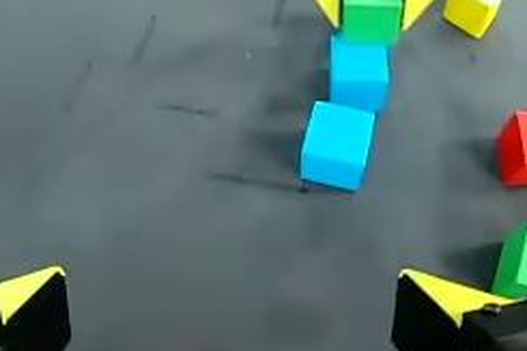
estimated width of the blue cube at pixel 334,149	31 mm
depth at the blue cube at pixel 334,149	203 mm
